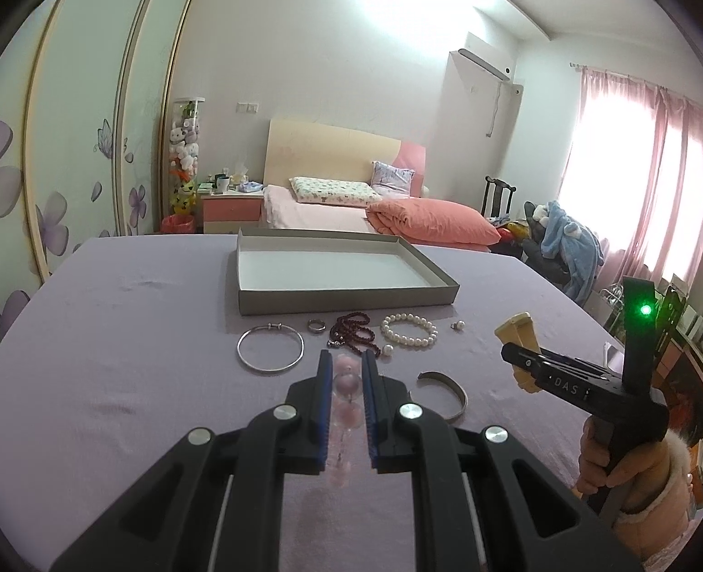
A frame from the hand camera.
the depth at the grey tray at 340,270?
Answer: 0.461 meters
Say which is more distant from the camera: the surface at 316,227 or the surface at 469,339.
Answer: the surface at 316,227
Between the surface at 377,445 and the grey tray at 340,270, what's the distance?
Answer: 0.404 meters
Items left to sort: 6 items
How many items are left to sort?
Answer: 6 items
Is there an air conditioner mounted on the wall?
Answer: Yes, there is a white one high on the wall.
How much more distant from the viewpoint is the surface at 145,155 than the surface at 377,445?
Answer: 1.287 meters
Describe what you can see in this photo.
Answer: A table covered with a pale purple cloth holds a shallow open tray and several pieces of jewelry, with dark gripper jaws in the foreground. On the right, a hand holds another black gripper that has a pale yellowish object at its tip. Behind the table is a bedroom with a bed, pink curtains and a wardrobe decorated with purple flowers.
